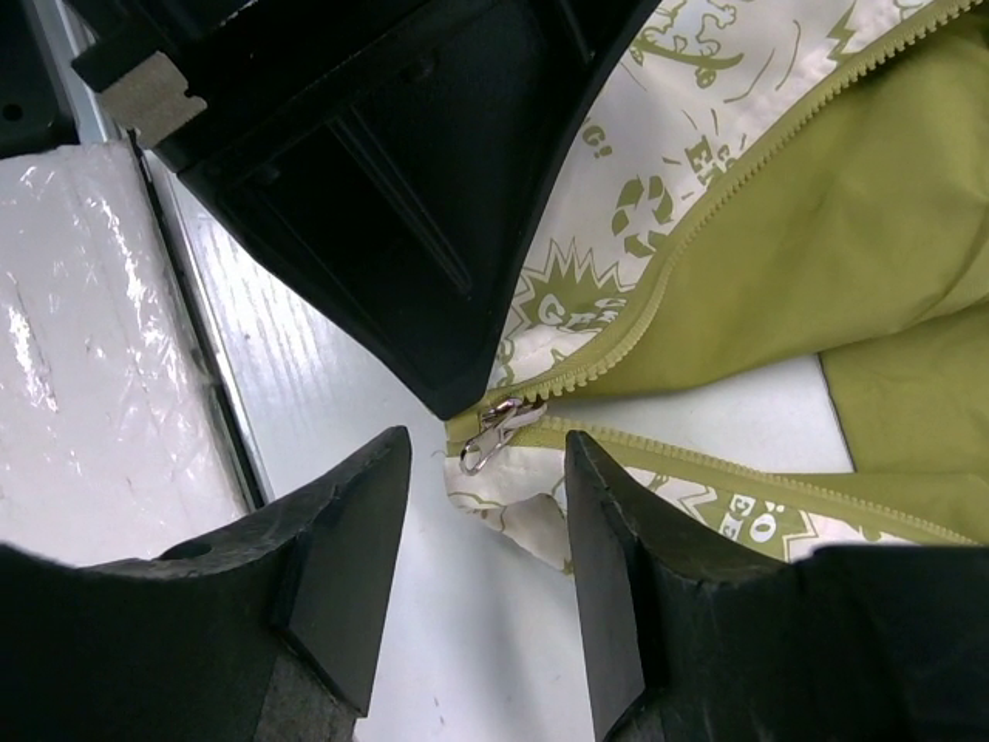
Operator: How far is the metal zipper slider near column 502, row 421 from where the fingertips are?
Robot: 0.9 centimeters
